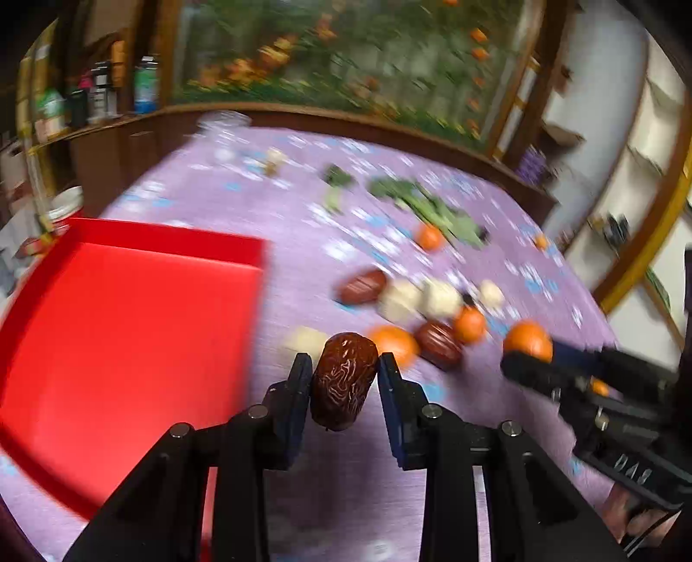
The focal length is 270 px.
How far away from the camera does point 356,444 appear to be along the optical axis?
0.149m

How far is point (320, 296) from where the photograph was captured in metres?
0.231

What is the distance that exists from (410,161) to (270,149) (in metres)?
0.341

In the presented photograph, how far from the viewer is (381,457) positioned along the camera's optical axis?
145 mm

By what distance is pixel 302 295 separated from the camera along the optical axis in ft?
0.746

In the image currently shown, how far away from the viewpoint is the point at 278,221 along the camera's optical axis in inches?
11.64

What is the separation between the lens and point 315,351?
16.2cm

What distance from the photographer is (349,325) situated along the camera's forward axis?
0.216m

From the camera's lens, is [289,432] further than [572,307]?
No

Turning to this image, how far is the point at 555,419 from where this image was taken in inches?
7.15

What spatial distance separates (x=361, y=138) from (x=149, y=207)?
1.130 metres

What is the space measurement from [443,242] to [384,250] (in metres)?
0.083

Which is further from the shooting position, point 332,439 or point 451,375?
point 451,375

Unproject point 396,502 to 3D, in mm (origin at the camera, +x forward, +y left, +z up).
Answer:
(124, -32, -131)

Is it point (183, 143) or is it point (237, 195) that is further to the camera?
point (183, 143)

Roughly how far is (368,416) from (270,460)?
0.110 metres

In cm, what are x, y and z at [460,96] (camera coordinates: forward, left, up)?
(105.7, -63.0, 106.1)

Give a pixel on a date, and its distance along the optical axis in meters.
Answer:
(343,381), 0.108 meters
